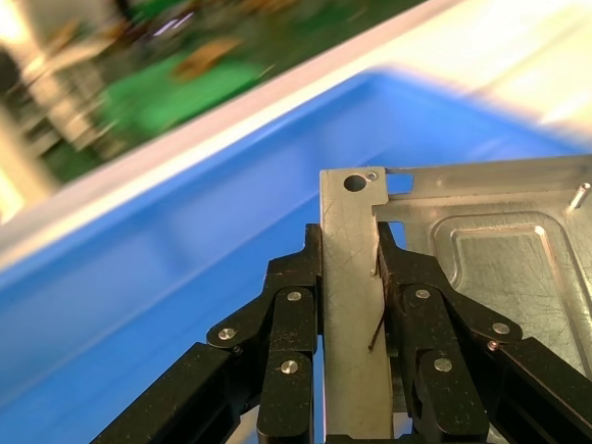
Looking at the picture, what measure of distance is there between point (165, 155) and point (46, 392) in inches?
9.37

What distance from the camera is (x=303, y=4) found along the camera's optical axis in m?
3.00

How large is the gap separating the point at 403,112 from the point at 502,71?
0.685 ft

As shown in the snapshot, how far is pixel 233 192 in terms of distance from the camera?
0.33 meters

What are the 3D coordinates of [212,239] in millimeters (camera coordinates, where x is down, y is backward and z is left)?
(13, -334, 61)

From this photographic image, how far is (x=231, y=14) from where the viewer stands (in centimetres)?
292.1

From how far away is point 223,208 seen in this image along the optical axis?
328 millimetres

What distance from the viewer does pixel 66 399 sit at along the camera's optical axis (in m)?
0.28

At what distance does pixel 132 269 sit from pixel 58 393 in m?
0.09

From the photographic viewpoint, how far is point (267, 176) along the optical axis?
34.1 centimetres

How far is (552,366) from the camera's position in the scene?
9.1 centimetres

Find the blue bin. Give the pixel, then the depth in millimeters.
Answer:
(140,285), 313 millimeters

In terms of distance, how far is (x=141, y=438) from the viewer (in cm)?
8.0

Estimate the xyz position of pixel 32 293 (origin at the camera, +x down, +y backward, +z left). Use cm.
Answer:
(4.3, -27.2, 15.8)

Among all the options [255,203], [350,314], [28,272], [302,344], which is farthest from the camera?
[255,203]

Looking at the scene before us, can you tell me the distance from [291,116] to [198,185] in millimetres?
88

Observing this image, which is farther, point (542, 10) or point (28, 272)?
point (542, 10)

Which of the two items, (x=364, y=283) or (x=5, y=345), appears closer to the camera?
(x=364, y=283)
